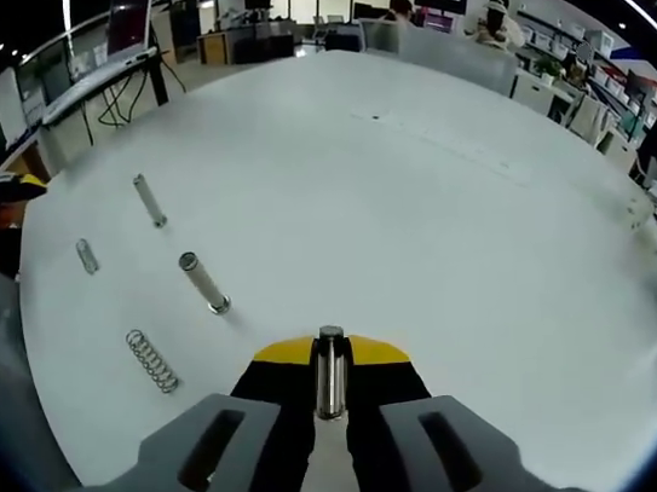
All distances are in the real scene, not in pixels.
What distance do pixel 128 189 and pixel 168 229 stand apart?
0.415 feet

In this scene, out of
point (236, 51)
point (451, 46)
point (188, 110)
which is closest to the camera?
point (188, 110)

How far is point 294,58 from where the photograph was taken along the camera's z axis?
0.708 meters

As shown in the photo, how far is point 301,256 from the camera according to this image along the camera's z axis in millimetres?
202

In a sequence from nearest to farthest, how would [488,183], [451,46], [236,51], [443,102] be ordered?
[488,183] < [443,102] < [451,46] < [236,51]

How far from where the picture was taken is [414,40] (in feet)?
2.336

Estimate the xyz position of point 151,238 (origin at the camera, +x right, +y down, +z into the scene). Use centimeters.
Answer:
(-17.2, -0.4, 20.7)

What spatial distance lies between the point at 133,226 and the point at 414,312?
280 mm

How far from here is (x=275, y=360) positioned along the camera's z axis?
0.282 ft

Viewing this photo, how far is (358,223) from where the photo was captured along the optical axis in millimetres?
226

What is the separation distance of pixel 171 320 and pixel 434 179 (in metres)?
0.296

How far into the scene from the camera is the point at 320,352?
4.42 inches

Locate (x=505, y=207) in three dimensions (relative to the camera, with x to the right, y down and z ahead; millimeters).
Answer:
(207, -41, 246)

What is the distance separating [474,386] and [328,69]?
0.750 metres

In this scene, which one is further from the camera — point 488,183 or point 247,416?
point 488,183

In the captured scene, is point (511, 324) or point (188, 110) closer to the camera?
point (511, 324)

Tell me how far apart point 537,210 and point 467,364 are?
0.767ft

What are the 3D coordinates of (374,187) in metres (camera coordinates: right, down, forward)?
(0.048, -0.060, 0.257)

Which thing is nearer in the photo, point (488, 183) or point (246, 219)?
point (246, 219)

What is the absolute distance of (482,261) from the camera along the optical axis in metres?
0.199

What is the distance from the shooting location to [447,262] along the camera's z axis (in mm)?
200

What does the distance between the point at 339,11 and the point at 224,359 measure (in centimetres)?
629.4

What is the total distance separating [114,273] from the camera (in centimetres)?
17.9
